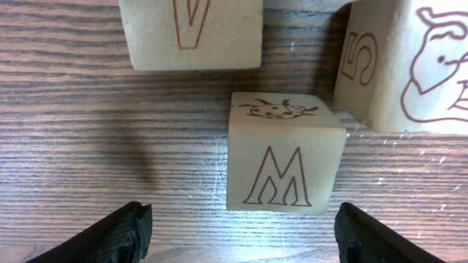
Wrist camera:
sideways + vertical offset from gripper axis to the ladybug
No need to be exact. 1 inch to the right and 2 inches up
What tool-frame translation puts the tip on the block at pixel (288, 132)? No need to be exact. 1 inch to the right, 2 inches up and 1 inch back
